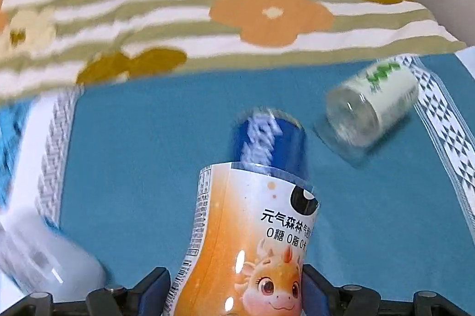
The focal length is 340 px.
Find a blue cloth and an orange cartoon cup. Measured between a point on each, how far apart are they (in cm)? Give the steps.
Blue cloth: at (392, 230), depth ~ 28.1 cm
Orange cartoon cup: at (234, 301), depth ~ 12.1 cm
Offset in the image plane ~ 14.1 cm
Depth offset = 28.1 - 12.1 = 16.0 cm
Straight-line distance = sqrt(offset in the image plane**2 + depth offset**2) = sqrt(14.1**2 + 16.0**2) = 21.3 cm
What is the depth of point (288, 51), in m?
0.66
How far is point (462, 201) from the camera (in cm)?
29.4
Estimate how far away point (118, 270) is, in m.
0.27
